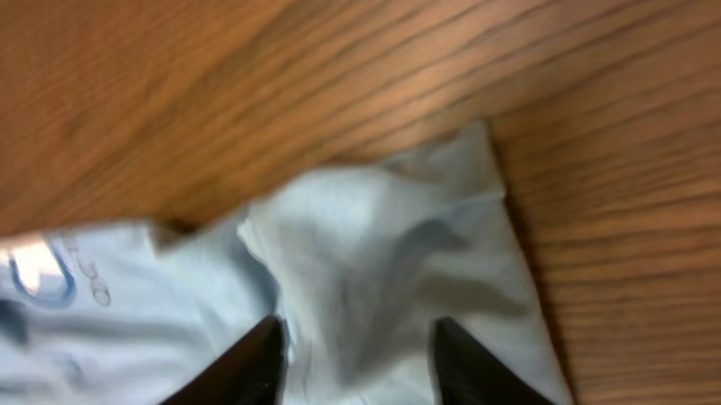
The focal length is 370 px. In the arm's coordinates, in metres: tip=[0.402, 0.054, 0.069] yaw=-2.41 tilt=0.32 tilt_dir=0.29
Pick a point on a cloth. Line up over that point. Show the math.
Cloth: pixel (372, 252)
Spot straight below the gripper: (404, 236)
Error right in the image ≈ -0.014 m
Error up in the image ≈ -0.010 m
Image right, in the arm's axes = (cos(yaw), sin(yaw)) = (cos(-2.41), sin(-2.41)) = (-0.744, -0.668)
Image up, in the arm's axes = (-sin(yaw), cos(yaw)) = (0.668, -0.744)
Move = error right × image right + error up × image up = -0.014 × (-0.744, -0.668) + (-0.010) × (0.668, -0.744) = (0.004, 0.017) m
New position = tip + move = (0.402, 0.054) + (0.004, 0.017) = (0.406, 0.071) m
Distance to move = √(0.004² + 0.017²) = 0.017 m
Lined up before moving (within 0.02 m)? 0.017 < 0.02, so yes
